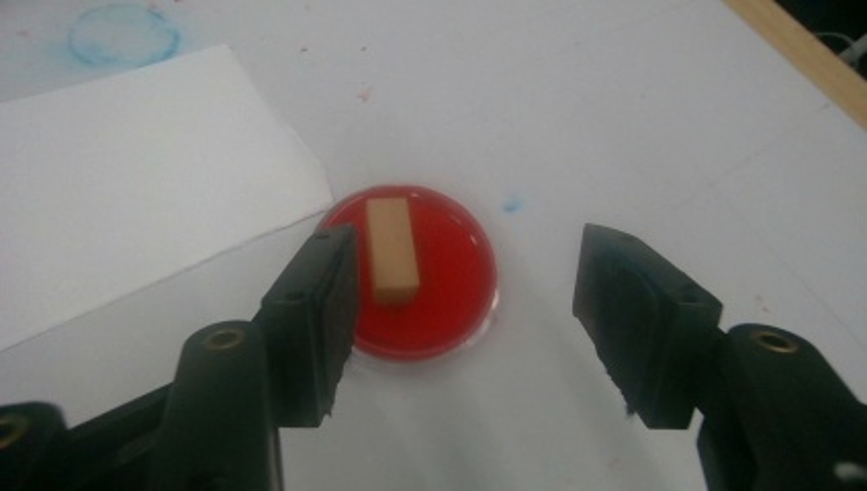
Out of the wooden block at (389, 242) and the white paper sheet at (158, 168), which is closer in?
The wooden block
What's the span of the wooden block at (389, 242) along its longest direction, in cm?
Approximately 3.8 centimetres
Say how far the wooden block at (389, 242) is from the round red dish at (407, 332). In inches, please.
Approximately 1.4 inches
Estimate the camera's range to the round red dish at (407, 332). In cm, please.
Approximately 16.9 centimetres
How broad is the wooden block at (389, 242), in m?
Approximately 0.017 metres
